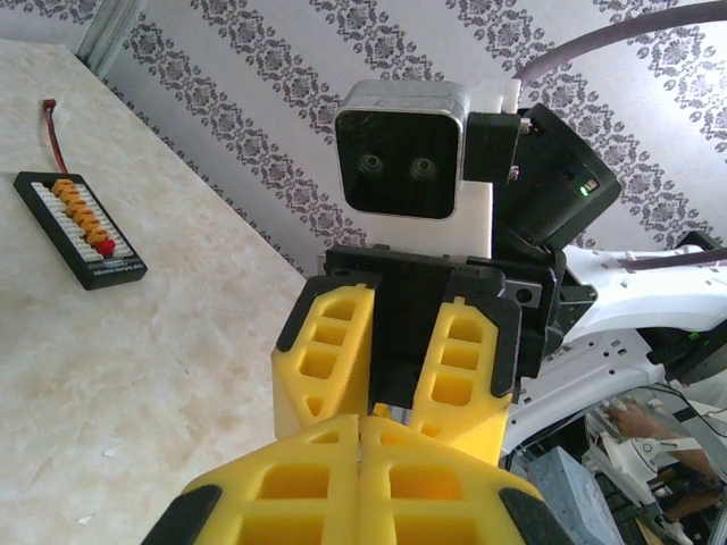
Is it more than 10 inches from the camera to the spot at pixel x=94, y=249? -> yes
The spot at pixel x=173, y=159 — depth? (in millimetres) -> approximately 703 millimetres
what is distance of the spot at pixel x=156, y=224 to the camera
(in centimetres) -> approximately 57.5 centimetres
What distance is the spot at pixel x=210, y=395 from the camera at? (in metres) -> approximately 0.460 metres
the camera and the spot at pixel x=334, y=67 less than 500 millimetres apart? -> no
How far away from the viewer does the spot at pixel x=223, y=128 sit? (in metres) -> approximately 0.768 metres
